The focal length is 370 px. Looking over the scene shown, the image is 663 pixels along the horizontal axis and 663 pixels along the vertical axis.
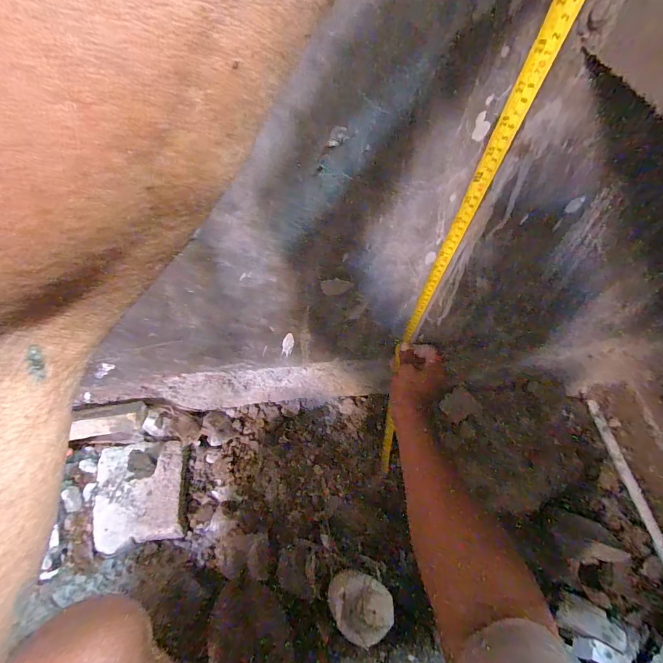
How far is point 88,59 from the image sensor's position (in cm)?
7.3

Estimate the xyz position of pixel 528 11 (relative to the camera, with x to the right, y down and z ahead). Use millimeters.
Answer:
(127, -206, 236)

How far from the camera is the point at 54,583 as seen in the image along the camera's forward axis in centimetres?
63.1

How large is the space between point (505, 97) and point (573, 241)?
0.235 m

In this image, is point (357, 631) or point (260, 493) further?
point (260, 493)

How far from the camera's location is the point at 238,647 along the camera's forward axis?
0.634m

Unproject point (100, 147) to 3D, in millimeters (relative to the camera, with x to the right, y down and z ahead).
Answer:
(-51, -41, 82)

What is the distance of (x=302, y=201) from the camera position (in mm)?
348

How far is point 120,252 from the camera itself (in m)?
0.106

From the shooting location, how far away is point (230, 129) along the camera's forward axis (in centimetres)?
10.5

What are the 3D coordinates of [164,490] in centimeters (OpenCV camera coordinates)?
(-31.3, 29.8, 68.7)

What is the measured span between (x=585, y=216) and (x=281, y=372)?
0.496m

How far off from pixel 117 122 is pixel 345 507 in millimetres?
815

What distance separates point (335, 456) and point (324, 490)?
71 millimetres

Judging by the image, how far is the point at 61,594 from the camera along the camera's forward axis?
2.066ft

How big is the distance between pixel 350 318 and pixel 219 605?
0.570 m

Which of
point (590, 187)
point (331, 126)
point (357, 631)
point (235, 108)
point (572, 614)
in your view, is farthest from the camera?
point (572, 614)

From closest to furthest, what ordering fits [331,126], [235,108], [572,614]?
1. [235,108]
2. [331,126]
3. [572,614]

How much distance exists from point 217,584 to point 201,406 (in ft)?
1.086

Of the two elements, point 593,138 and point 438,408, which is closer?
point 593,138

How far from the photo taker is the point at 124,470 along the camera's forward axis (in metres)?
0.695

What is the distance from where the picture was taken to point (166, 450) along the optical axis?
72.7 cm

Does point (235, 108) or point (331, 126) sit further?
point (331, 126)
